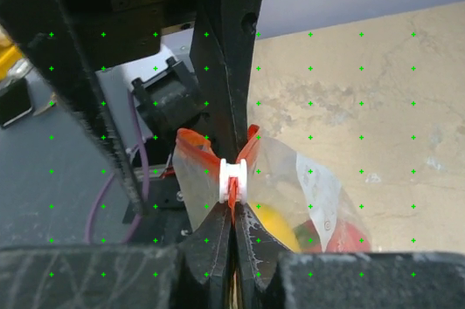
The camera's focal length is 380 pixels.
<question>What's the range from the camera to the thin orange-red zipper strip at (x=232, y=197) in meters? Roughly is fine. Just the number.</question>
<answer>0.13</answer>
